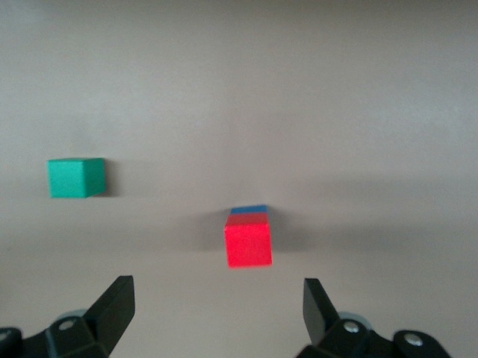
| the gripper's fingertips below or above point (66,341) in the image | above |
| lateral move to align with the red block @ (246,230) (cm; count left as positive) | -1.9 |
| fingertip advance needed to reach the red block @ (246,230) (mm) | 148 |
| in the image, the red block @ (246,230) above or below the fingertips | above |
